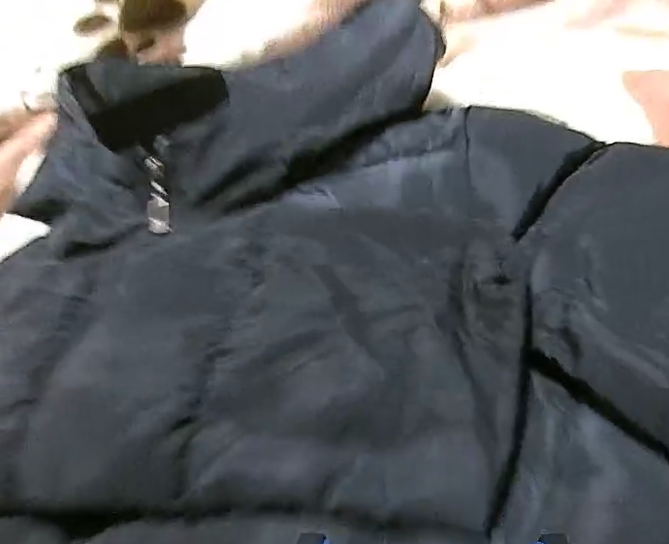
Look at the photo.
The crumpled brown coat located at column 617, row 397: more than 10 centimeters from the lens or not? I don't see the crumpled brown coat anywhere in the frame.
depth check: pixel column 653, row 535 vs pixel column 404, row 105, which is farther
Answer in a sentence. Between pixel column 404, row 105 and pixel column 653, row 535, the one that lies farther from the camera is pixel column 404, row 105.
